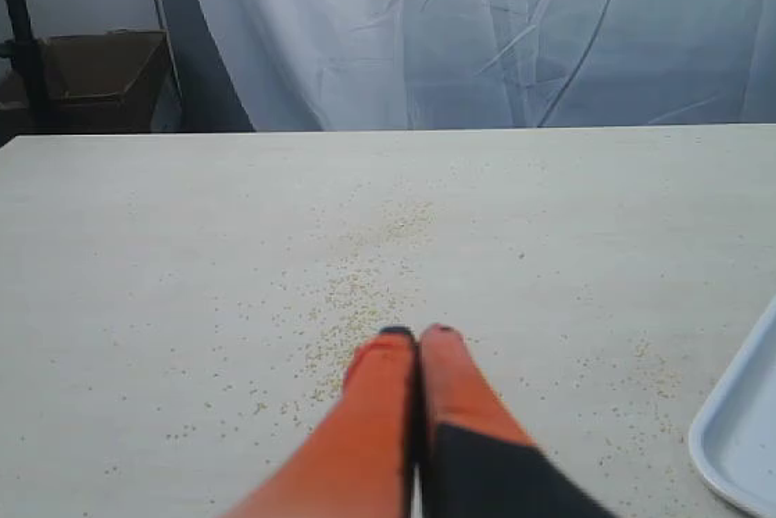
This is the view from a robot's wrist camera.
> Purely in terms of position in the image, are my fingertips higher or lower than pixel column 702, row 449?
Higher
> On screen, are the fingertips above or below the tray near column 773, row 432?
Above
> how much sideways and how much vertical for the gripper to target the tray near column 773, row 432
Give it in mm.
Right 185 mm and down 169 mm
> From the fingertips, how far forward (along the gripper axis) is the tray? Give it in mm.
About 190 mm
